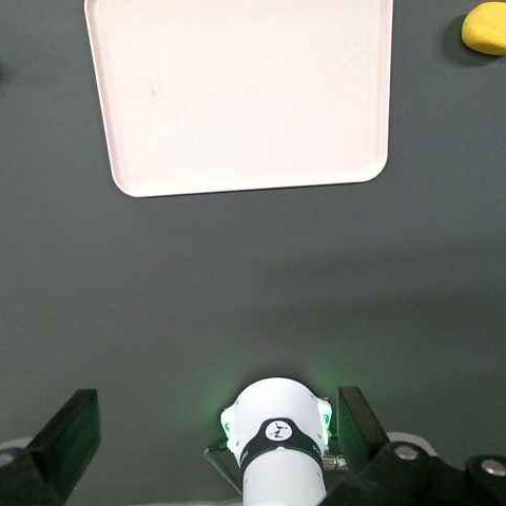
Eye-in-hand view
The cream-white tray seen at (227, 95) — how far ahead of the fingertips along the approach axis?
391 mm
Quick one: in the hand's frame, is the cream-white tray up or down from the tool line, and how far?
up: 197 mm
